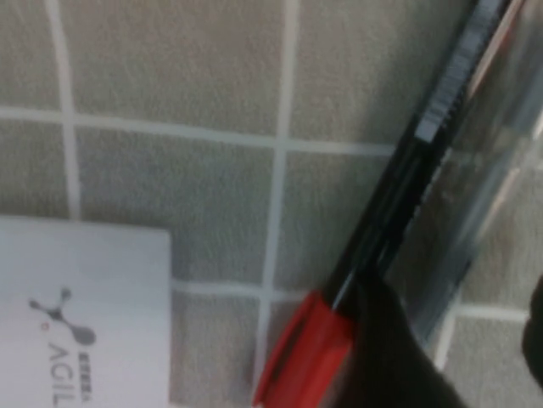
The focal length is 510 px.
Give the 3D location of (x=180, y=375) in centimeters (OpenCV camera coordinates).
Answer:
(-2.5, 4.9, 15.2)

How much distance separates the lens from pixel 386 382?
65 millimetres

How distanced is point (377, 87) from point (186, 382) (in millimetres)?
100

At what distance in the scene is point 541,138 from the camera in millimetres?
119

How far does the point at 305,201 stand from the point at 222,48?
0.139ft

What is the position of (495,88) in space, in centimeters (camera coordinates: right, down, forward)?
(5.1, -2.7, 11.5)

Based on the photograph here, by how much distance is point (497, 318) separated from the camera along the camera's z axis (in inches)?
5.64

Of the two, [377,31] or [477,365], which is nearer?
[377,31]

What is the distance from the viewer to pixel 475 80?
0.111 meters

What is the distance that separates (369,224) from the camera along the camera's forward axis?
0.121 meters

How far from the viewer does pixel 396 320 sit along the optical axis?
0.286ft

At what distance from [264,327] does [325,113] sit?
0.202ft

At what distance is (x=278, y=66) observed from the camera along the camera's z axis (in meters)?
0.119

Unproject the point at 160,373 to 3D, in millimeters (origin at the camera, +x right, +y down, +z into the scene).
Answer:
(-30, 48, 151)

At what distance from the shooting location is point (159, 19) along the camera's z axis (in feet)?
0.381

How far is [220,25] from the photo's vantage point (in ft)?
0.381

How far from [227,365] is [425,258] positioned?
2.53 inches

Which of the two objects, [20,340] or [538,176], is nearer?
[538,176]

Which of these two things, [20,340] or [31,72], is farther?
[20,340]

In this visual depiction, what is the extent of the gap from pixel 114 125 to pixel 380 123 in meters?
0.064
